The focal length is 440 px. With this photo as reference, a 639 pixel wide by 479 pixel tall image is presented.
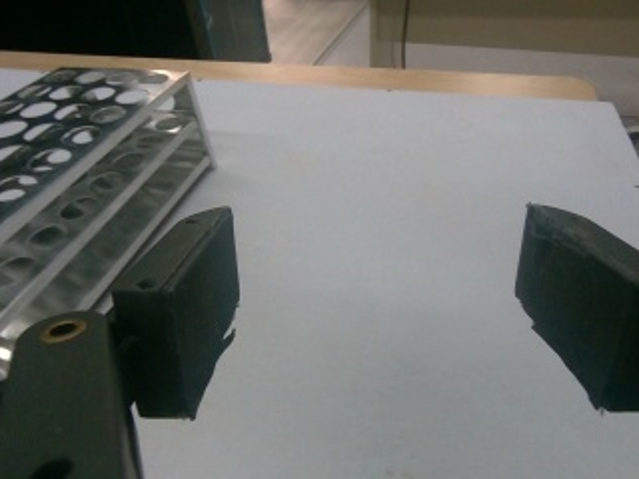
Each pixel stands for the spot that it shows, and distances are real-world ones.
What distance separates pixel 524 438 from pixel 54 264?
0.725 feet

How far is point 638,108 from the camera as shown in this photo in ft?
5.311

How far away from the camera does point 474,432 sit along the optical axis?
0.568 feet

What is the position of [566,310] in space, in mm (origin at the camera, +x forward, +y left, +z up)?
(83, -49, -14)

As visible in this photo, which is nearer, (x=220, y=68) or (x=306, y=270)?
(x=306, y=270)

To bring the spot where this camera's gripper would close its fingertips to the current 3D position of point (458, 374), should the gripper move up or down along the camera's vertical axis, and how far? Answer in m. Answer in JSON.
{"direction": "down", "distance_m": 0.055}

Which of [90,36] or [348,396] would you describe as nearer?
[348,396]

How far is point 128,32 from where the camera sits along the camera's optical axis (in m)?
1.400

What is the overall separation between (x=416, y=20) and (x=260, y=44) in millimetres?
869

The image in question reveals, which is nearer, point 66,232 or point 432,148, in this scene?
point 66,232

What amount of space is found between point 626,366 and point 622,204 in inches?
9.68

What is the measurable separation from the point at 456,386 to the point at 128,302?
0.522 ft

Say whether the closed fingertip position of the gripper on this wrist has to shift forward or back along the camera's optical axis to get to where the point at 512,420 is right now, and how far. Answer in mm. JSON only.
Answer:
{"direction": "forward", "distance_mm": 63}

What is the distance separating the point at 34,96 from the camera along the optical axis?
0.279m

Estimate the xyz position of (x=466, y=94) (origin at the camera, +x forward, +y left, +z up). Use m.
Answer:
(0.395, -0.137, 0.135)

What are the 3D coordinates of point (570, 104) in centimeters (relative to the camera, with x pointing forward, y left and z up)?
(36.5, -22.0, 11.8)

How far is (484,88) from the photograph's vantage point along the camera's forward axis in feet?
1.443

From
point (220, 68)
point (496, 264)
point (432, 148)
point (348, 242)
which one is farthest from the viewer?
point (220, 68)

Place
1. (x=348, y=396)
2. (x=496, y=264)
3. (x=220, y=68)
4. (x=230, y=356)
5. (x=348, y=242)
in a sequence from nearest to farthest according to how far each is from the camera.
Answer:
(x=348, y=396) < (x=230, y=356) < (x=496, y=264) < (x=348, y=242) < (x=220, y=68)

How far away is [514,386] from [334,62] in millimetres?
2313

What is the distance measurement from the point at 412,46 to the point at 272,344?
1.703 meters

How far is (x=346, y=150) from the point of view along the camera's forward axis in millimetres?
343

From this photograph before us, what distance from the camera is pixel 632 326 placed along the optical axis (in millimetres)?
67

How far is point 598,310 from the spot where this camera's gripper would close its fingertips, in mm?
51

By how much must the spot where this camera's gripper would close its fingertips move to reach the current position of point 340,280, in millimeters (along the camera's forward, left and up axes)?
(130, 4, -16)

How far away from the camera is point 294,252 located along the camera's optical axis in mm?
262

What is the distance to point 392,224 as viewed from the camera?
272 mm
